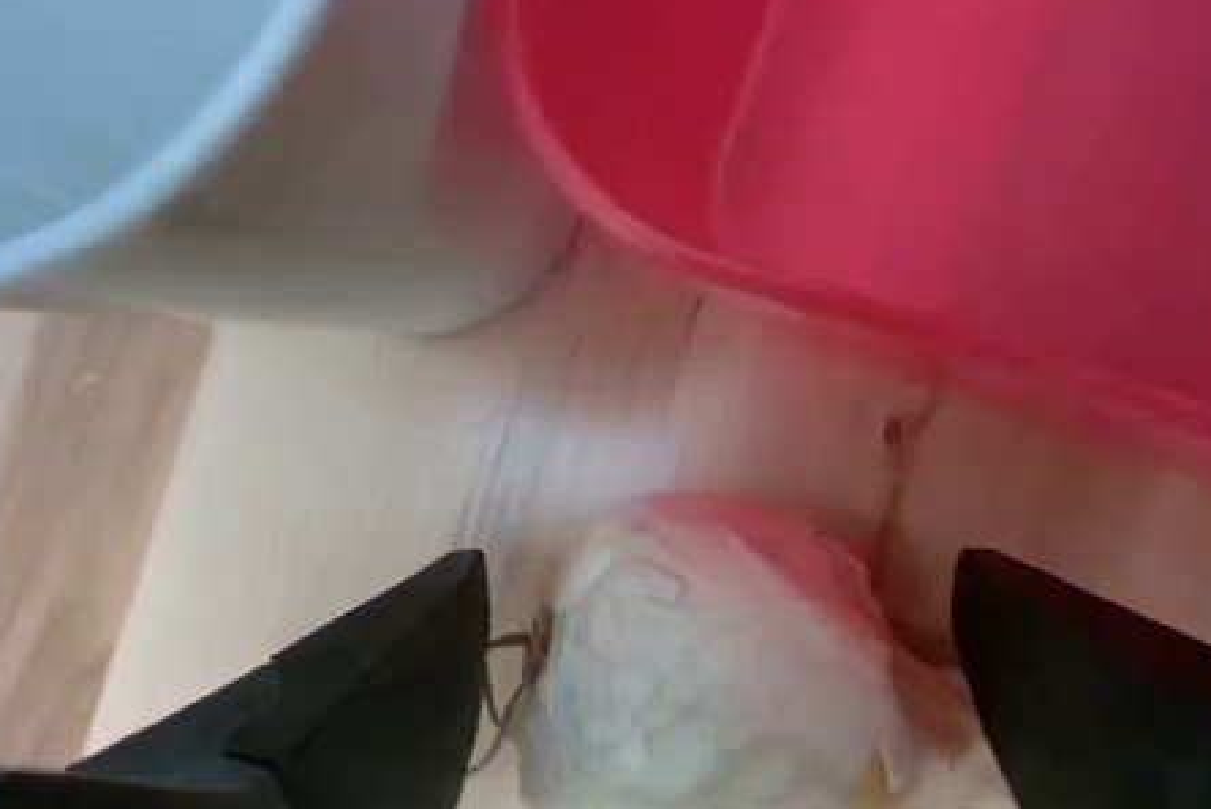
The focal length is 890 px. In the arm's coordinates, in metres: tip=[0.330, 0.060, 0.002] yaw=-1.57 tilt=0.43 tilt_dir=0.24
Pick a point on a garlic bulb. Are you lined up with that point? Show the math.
Garlic bulb: pixel (698, 685)
Spot straight below the gripper: (721, 596)
Gap right in the image ≈ -0.002 m
Gap up in the image ≈ -0.007 m
Image right, in the arm's axes = (cos(yaw), sin(yaw)) = (cos(-1.57), sin(-1.57)) = (0.001, -1.000)
Image up, in the arm's axes = (-sin(yaw), cos(yaw)) = (1.000, 0.001)
Move = gap right × image right + gap up × image up = -0.002 × (0.001, -1.000) + (-0.007) × (1.000, 0.001) = (-0.007, 0.002) m
Target = tip + move = (0.330, 0.060) + (-0.007, 0.002) = (0.323, 0.062) m
Length of the move = √((-0.007)² + 0.002²) = 0.007 m
Lined up (within 0.02 m)? 0.007 < 0.02, so yes
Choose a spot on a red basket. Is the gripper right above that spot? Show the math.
Red basket: pixel (1068, 189)
Spot straight below the gripper: (721, 596)
Gap right in the image ≈ 0.044 m
Gap up in the image ≈ 0.050 m
Image right, in the arm's axes = (cos(yaw), sin(yaw)) = (cos(-1.57), sin(-1.57)) = (0.001, -1.000)
Image up, in the arm's axes = (-sin(yaw), cos(yaw)) = (1.000, 0.001)
Move = gap right × image right + gap up × image up = 0.044 × (0.001, -1.000) + 0.050 × (1.000, 0.001) = (0.050, -0.044) m
Target = tip + move = (0.330, 0.060) + (0.050, -0.044) = (0.380, 0.016) m
Length of the move = √(0.050² + (-0.044)²) = 0.067 m
Lined up (within 0.02 m)? 0.067 ≥ 0.02, so no
